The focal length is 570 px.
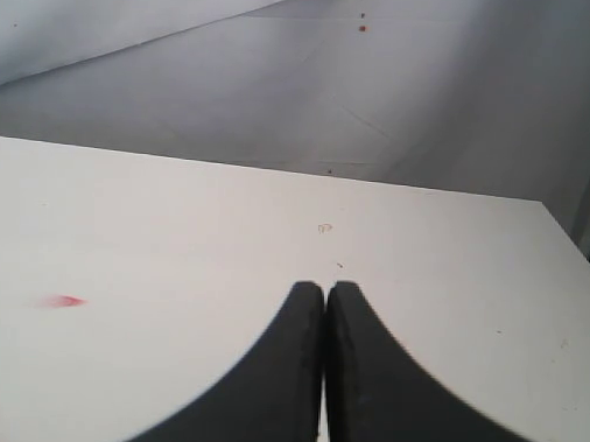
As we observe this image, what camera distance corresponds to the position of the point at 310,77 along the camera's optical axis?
94.1cm

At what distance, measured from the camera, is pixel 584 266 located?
0.592 meters

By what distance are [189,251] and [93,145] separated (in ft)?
1.840

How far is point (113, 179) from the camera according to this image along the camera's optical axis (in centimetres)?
63.7

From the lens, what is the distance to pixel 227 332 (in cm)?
43.8

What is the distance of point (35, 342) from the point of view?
40.6 centimetres

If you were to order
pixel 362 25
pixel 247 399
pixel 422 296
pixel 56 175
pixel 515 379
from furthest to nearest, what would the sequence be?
pixel 362 25, pixel 56 175, pixel 422 296, pixel 515 379, pixel 247 399

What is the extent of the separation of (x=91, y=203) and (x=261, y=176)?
199 mm

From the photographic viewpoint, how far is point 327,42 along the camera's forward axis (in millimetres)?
915

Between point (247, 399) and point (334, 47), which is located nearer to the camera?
point (247, 399)

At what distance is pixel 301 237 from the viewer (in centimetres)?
57.5

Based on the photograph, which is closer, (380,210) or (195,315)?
(195,315)

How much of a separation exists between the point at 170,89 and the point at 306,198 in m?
0.418

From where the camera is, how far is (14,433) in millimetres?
341

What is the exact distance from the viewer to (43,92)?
3.143ft

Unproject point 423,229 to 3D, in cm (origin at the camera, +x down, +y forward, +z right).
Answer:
(0.9, 62.2, 14.0)

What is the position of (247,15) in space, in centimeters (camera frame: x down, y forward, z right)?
(-32.3, 89.6, -7.4)

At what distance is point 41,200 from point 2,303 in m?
0.165

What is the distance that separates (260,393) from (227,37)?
90.2 centimetres

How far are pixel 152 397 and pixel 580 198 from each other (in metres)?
0.933

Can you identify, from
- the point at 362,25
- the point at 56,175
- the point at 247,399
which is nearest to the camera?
the point at 247,399

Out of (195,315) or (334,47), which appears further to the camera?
(334,47)

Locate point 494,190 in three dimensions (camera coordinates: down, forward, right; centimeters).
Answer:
(-5.6, 104.5, 36.8)
